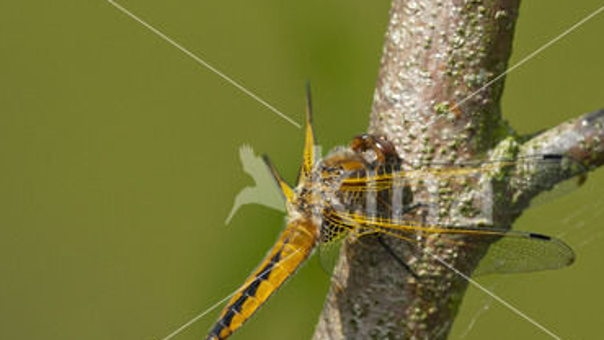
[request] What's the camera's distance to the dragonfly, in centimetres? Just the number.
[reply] 17.8
